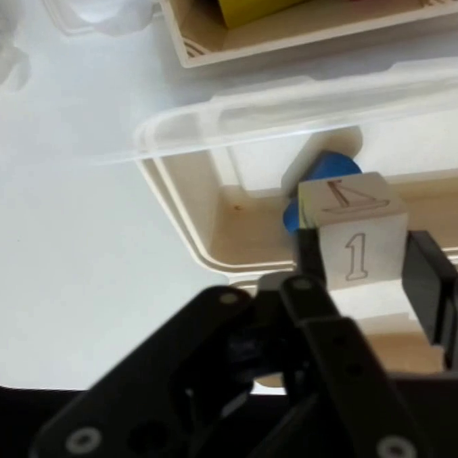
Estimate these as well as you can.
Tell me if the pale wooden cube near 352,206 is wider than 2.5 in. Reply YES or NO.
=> NO.
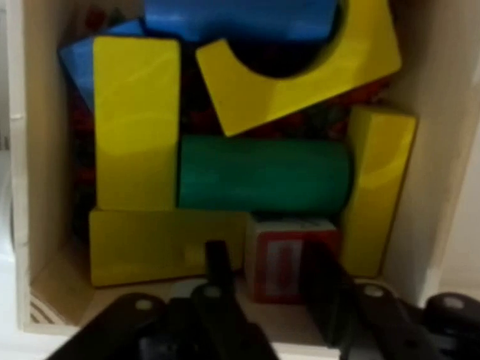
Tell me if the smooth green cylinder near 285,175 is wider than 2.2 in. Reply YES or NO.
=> NO.
